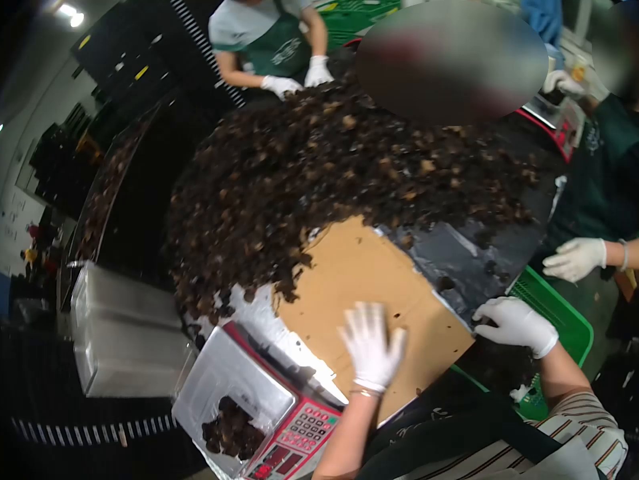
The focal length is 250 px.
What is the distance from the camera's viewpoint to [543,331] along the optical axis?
0.22 meters

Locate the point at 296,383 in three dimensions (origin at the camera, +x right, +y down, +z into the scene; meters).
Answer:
(-0.054, 0.286, 0.432)

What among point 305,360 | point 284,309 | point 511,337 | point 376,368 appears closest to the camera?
point 511,337

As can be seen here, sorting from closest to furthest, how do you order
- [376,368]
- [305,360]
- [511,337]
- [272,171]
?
[511,337]
[376,368]
[305,360]
[272,171]

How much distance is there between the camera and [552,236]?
17.72 inches

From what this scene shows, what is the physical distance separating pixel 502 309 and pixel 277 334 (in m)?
0.43

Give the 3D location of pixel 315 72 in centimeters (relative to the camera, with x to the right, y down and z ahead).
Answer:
(-2.9, -56.5, 69.5)

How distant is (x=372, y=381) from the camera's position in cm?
33.3

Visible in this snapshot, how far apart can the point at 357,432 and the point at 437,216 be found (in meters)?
0.44

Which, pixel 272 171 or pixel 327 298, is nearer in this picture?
pixel 327 298

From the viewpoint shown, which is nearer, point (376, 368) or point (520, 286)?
point (376, 368)

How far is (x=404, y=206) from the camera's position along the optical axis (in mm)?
490

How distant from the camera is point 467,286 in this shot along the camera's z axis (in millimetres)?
416

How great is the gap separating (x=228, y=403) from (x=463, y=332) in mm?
442

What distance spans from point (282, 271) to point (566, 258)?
0.59 metres

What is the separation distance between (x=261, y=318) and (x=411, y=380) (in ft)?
1.11

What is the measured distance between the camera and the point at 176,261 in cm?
59.9

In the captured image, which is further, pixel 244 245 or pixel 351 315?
pixel 244 245

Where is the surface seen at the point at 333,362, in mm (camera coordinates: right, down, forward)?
(22, 240, 441)

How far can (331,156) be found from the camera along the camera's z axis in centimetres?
52.0

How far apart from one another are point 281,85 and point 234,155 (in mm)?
378

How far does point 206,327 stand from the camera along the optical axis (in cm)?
54.5

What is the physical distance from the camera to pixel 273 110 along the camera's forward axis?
1.897ft
